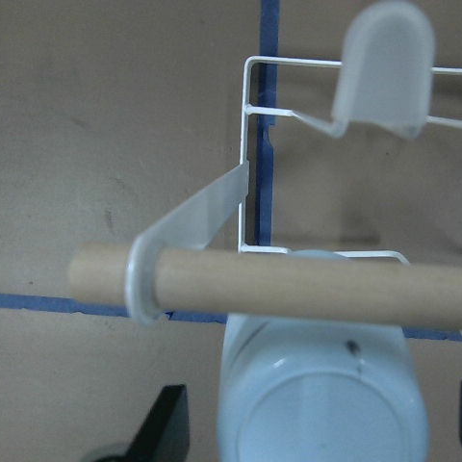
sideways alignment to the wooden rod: 3 cm to the left
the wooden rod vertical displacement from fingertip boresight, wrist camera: 6 cm up
